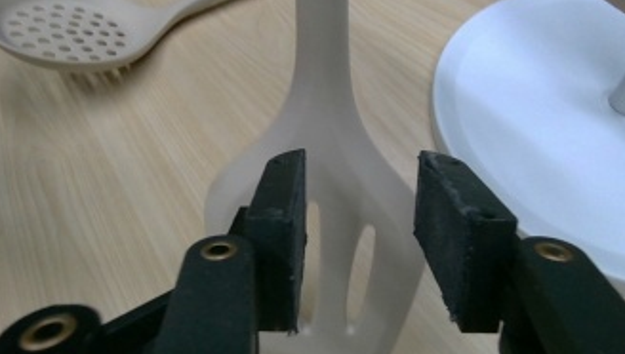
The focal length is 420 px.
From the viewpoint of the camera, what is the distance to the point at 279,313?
0.254ft

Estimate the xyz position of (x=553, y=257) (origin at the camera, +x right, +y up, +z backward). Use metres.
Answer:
(0.041, -0.014, -0.068)

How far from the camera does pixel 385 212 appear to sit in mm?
140

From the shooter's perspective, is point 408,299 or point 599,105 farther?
point 599,105

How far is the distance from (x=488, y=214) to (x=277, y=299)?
4.1cm

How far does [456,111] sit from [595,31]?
112 mm

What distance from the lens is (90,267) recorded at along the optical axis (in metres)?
0.221

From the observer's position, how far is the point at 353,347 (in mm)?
177

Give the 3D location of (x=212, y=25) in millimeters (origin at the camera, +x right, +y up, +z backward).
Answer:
(-75, 114, -309)

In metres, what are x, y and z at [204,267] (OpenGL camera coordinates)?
(-0.017, -0.014, -0.067)

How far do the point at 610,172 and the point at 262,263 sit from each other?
203 mm

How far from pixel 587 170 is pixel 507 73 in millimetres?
73

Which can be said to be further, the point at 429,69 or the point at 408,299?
the point at 429,69

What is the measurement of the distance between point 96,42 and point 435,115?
0.232m

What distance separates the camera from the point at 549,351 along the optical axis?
0.056m

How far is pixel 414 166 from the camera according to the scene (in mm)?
227

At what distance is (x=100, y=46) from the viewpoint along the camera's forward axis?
0.932 ft

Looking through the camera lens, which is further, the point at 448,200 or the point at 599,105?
the point at 599,105

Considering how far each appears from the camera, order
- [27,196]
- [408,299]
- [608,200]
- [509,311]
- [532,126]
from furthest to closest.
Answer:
1. [27,196]
2. [532,126]
3. [608,200]
4. [408,299]
5. [509,311]

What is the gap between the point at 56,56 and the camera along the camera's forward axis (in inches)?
10.36

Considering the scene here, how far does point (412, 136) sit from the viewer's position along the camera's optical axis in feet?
0.779

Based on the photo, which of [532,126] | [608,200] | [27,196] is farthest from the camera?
[27,196]

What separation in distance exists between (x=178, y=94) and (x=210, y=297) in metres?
0.240
